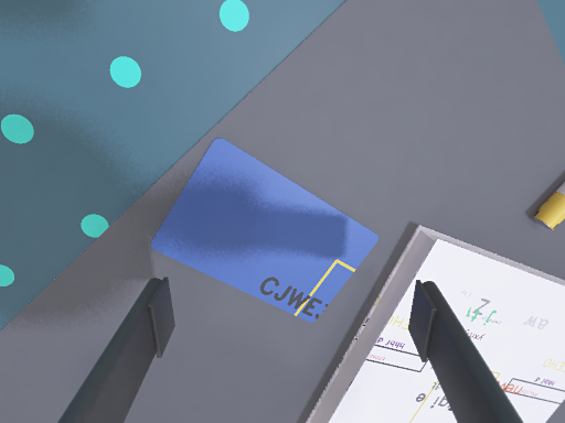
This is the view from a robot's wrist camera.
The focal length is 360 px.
[request] Where do I need to move, side to side and up and down, to be pointing at pixel (x=12, y=205) (centimetres)?
[reply] left: 10.3 centimetres, up: 2.9 centimetres
[request] Question for the scene: gripper goes 3 centimetres ahead in its facing direction — is the book still beyond it? Write 1 for yes and 0 for no.
[reply] 1
[request] Sideways move to line up with the card, please. Answer in centimetres.
[reply] left: 1.2 centimetres
[request] If I want the fingers aimed exactly at the book, how do I shift them without going forward (centimetres)?
[reply] right: 9.6 centimetres, down: 3.5 centimetres
[request] Are you pointing at pixel (x=279, y=202) closely enough that the miss is under 1 centimetre? Write 1 for yes and 0 for no.
[reply] 0
[request] Operator check: pixel (x=82, y=263) left or right of TCP?
[reply] left
